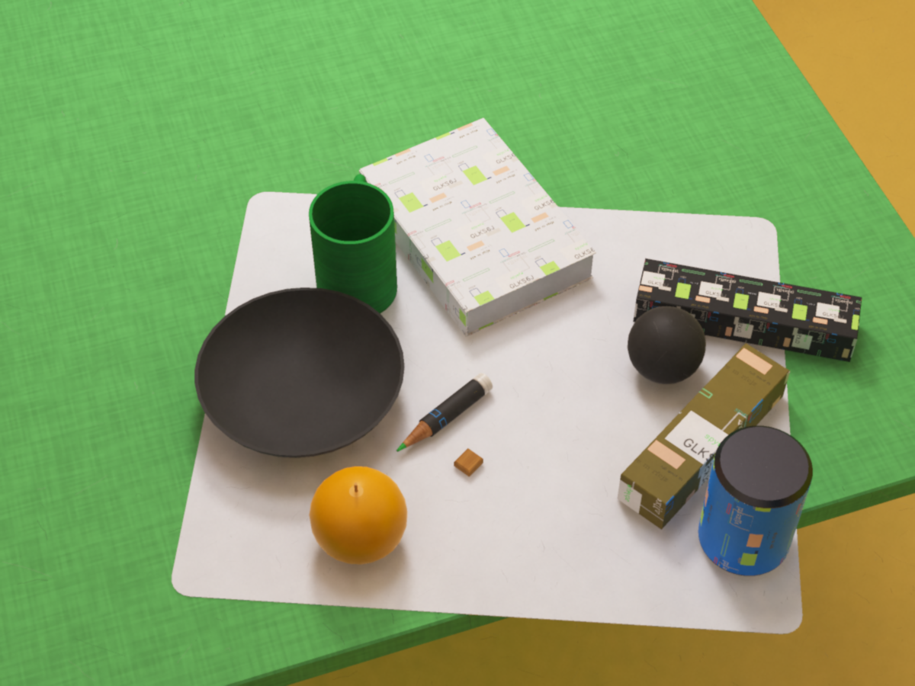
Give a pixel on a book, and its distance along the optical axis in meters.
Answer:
(479, 226), 1.447 meters

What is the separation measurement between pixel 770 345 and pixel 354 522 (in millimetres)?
419

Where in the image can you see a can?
(754, 499)

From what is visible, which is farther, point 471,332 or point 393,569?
point 471,332

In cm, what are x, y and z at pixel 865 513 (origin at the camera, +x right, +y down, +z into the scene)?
(53.7, 22.4, 210.3)

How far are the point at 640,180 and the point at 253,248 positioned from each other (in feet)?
1.228

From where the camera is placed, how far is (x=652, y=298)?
139.7 centimetres

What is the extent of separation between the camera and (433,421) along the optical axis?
52.71 inches

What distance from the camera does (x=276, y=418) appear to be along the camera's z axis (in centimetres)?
135.7

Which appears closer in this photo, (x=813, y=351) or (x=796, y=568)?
(x=796, y=568)

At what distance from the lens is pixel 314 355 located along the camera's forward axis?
1397 mm

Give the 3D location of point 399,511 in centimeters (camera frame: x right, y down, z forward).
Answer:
(-4.5, 13.1, 124.2)

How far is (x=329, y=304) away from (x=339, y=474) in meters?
0.202

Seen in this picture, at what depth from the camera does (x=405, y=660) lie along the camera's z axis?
77.71 inches

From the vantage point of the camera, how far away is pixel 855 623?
2004 mm

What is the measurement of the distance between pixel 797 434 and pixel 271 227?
51.7cm

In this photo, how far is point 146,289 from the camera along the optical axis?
1450 millimetres

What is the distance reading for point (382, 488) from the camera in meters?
1.240
